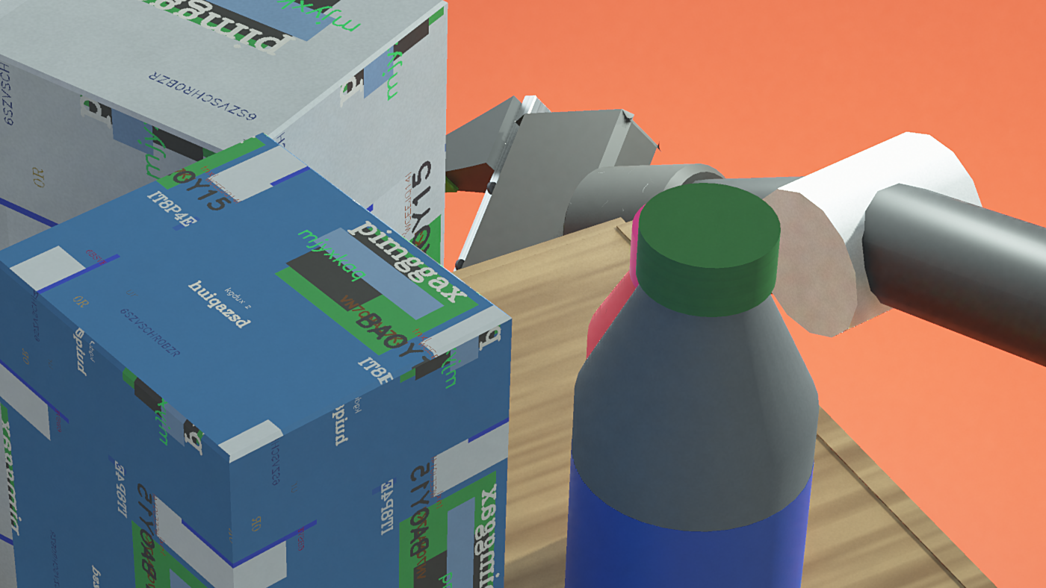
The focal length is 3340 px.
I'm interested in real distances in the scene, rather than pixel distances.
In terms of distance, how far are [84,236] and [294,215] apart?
0.040 m

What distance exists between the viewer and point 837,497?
0.872 metres

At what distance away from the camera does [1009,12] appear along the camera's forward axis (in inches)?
62.44

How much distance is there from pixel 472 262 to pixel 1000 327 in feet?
0.839

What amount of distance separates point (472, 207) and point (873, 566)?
0.620 metres

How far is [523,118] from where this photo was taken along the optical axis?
4.110 ft

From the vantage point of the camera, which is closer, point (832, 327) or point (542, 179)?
point (832, 327)

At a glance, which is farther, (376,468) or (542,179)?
(542,179)

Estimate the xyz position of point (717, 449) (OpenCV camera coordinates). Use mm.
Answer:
(41, 33, 711)

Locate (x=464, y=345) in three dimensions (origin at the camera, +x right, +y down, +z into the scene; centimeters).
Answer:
(-1.1, 0.9, 60.7)

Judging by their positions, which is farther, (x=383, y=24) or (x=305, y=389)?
(x=383, y=24)

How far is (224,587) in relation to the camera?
23.60 inches

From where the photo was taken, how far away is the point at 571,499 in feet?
2.450

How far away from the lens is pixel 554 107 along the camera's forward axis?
1.513m

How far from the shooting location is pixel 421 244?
74.2 cm

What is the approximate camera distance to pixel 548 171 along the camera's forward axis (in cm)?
122.8

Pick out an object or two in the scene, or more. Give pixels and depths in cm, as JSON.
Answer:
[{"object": "bottle", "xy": [694, 411], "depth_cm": 70.9}]

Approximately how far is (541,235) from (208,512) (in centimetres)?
62.5
